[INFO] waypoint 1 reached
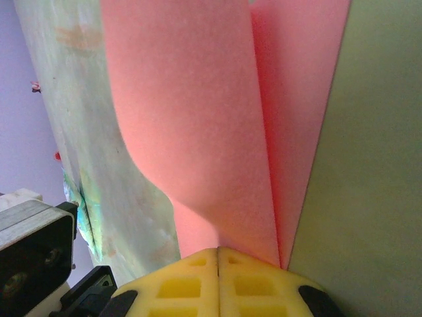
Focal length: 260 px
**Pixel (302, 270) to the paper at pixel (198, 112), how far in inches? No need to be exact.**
2 inches.

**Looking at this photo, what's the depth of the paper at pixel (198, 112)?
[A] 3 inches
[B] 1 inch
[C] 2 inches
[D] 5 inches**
[A]

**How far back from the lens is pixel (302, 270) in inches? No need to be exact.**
3 inches.

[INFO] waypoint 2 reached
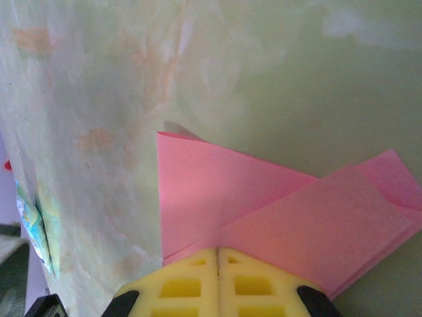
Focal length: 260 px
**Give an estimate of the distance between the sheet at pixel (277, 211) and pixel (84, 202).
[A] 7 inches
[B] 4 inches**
[A]

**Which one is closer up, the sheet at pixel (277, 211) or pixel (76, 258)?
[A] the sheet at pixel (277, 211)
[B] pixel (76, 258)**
[A]

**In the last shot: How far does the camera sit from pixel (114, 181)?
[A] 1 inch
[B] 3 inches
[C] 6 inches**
[C]

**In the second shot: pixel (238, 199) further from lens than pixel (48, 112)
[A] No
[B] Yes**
[A]

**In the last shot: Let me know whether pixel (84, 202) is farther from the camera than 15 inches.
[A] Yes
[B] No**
[B]

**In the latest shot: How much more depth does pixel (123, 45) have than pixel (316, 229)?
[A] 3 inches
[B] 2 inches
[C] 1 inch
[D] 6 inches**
[B]

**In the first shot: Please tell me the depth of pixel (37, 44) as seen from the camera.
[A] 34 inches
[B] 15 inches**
[B]

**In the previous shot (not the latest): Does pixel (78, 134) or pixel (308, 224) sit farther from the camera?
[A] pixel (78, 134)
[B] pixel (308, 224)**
[A]

